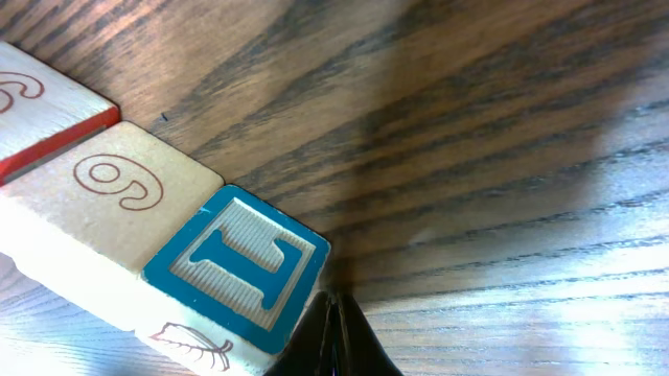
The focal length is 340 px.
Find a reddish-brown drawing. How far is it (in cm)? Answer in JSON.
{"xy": [110, 173], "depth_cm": 7.1}
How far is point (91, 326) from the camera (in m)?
0.189
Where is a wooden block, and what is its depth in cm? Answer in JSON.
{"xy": [98, 207], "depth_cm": 6.6}
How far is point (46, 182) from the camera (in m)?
0.065
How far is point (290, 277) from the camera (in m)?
0.073
